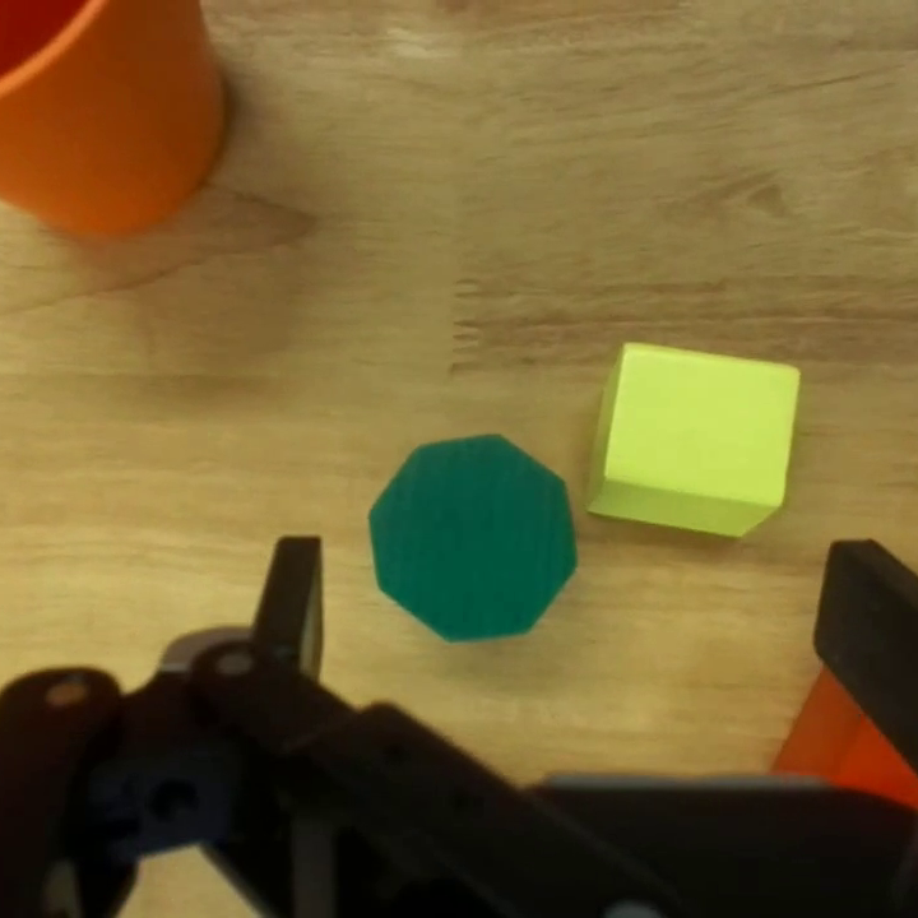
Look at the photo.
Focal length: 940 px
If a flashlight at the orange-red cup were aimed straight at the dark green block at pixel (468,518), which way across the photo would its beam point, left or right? right
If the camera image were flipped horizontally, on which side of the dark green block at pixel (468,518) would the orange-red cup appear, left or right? right
